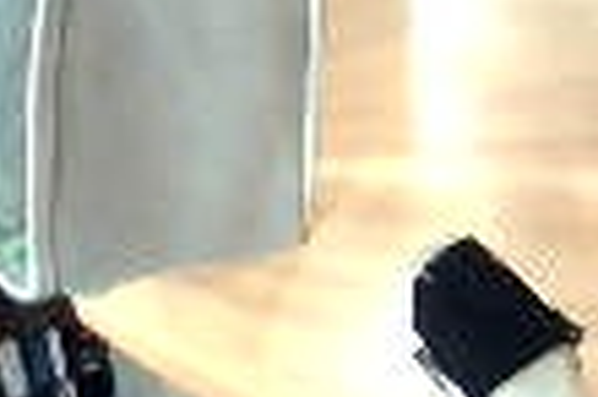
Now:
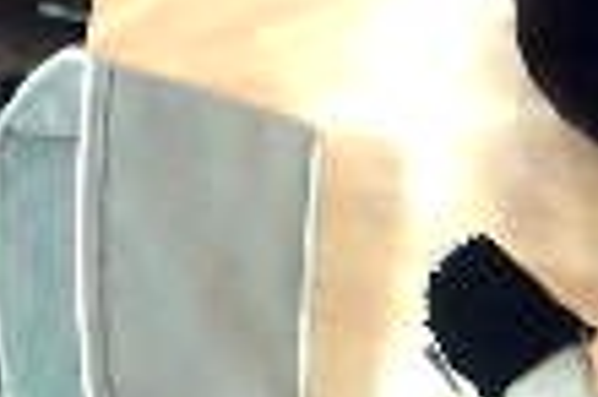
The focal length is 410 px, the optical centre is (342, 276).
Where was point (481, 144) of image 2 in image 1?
out of view
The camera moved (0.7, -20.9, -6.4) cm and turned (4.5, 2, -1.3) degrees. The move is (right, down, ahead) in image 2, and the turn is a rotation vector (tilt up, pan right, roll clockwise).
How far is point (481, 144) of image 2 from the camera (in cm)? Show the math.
Same point in image 1: out of view, so can't triangulate
Depth ≈ 21.3 cm
